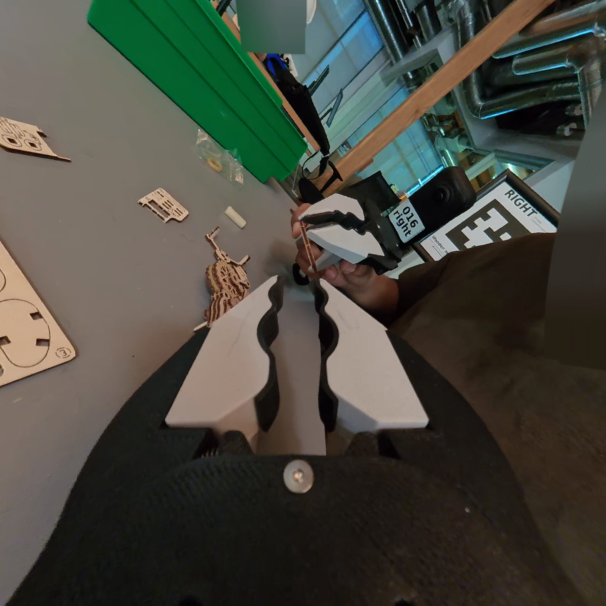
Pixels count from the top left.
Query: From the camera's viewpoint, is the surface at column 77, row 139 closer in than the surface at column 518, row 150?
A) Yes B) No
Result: A
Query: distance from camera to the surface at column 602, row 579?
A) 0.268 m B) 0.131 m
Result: B
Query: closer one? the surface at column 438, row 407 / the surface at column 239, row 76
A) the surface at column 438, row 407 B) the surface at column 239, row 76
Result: A
